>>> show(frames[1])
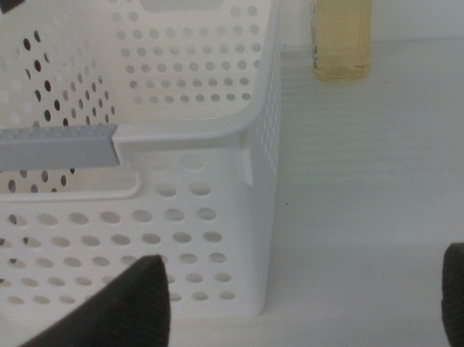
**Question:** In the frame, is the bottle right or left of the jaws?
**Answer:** right

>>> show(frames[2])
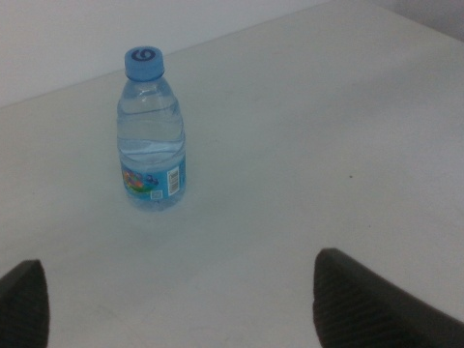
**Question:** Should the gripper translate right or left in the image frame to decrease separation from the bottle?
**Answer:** left

